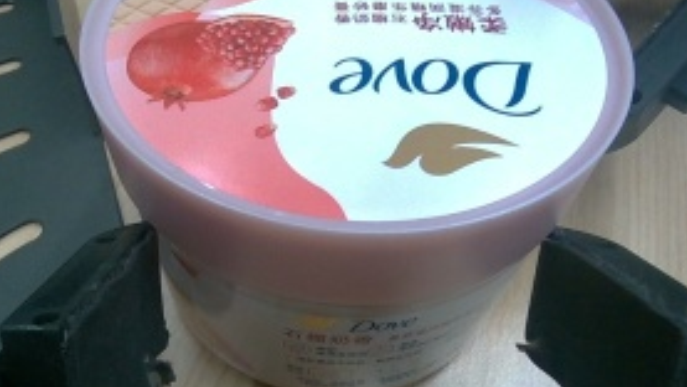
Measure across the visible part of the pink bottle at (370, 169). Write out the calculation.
True size ≈ 6.5 cm
Edges: (120, 169), (589, 169)
Size in pixels = 589 − 120 = 469 px
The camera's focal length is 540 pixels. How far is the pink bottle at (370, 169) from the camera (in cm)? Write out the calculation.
Depth = focal length × true size / size in pixels = 540 × 6.5 / 469 = 7.5 cm
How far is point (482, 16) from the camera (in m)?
0.09
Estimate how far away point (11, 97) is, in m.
0.19
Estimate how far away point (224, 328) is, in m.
0.10
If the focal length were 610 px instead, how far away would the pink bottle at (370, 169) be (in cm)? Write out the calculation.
Depth = focal length × true size / size in pixels = 610 × 6.5 / 469 = 8.5 cm
